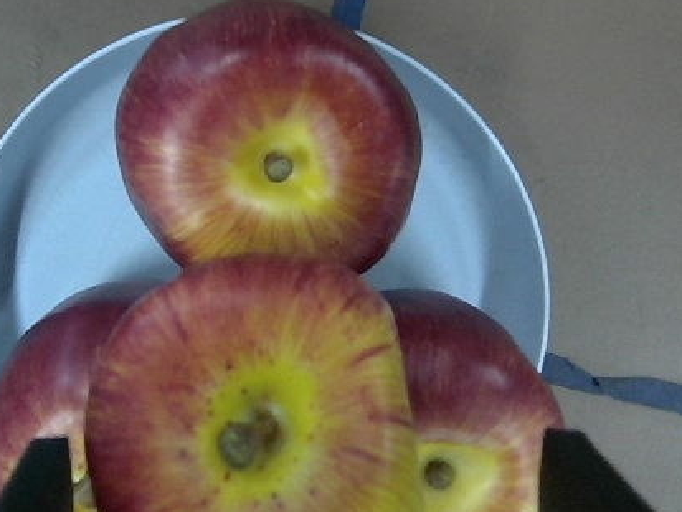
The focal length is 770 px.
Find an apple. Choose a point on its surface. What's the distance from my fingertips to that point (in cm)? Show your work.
Where the fingertips would meet: pixel (301, 453), depth ≈ 16.0 cm
Apple: pixel (268, 129), depth ≈ 17.6 cm
Forward = object depth - fingertip depth = 17.6 - 16.0 = 1.6 cm
Right of the fingertips ≈ -0.6 cm
Down from the fingertips ≈ -6.9 cm
Distance = √(forward² + right² + down²) = √(1.6² + (-0.6)² + (-6.9)²) = 7.1 cm
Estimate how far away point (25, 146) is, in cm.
23.4
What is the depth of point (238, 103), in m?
0.174
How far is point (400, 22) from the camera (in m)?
0.242
